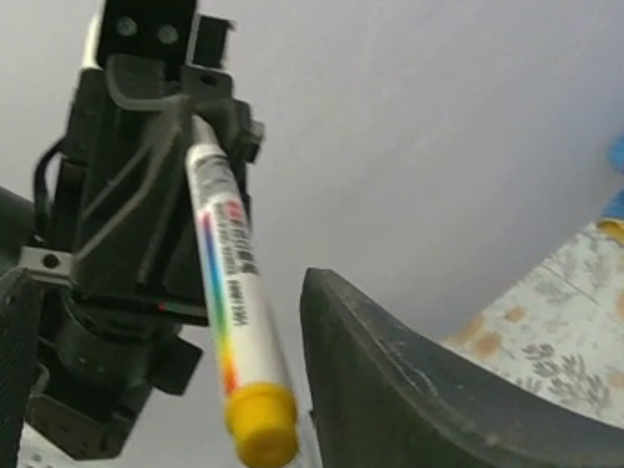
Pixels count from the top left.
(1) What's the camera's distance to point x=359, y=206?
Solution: 0.779 meters
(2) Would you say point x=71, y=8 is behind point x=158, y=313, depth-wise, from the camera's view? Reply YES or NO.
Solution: YES
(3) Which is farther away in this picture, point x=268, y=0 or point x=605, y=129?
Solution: point x=605, y=129
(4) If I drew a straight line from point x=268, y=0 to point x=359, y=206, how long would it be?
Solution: 0.218 meters
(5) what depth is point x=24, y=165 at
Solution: 0.702 meters
